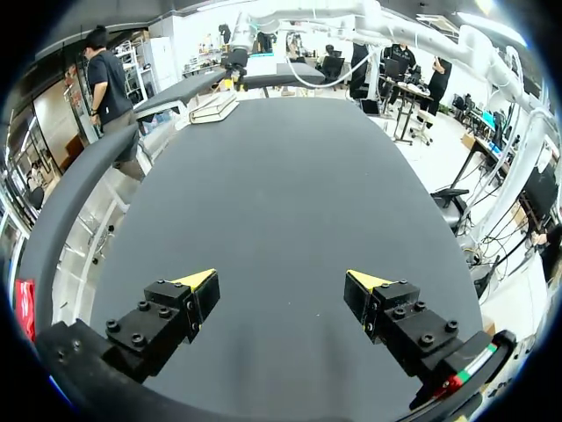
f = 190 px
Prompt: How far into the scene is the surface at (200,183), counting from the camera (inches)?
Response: 14.4 inches

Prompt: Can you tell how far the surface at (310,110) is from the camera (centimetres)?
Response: 61.9 centimetres

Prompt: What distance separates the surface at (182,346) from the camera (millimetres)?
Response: 166 millimetres

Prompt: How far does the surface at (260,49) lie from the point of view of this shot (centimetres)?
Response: 313.5 centimetres

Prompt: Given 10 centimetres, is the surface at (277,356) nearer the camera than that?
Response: no

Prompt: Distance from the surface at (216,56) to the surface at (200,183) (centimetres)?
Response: 507.2 centimetres

